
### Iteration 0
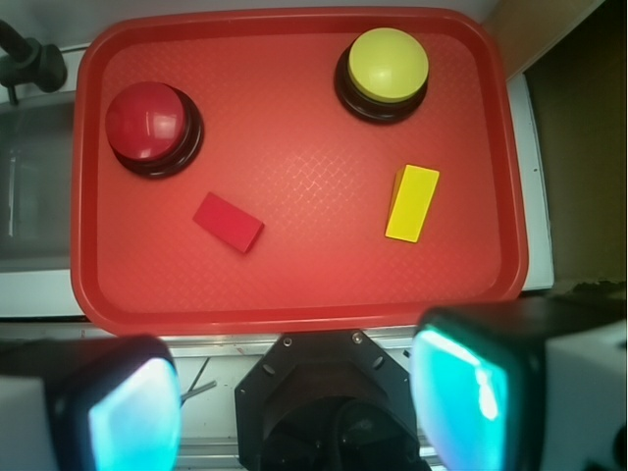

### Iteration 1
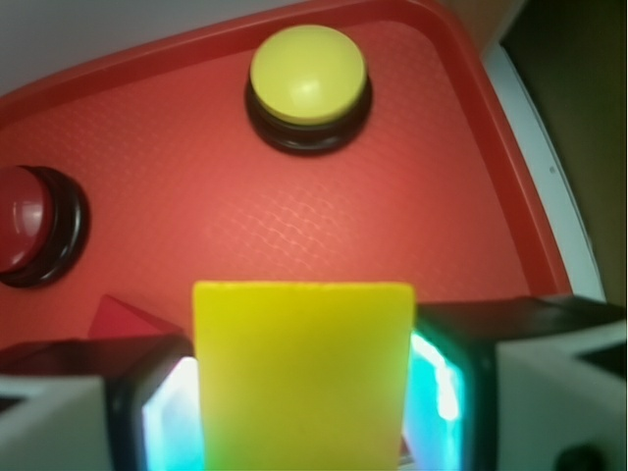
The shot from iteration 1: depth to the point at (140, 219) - 24 cm
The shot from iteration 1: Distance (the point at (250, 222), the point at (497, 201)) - 18 cm
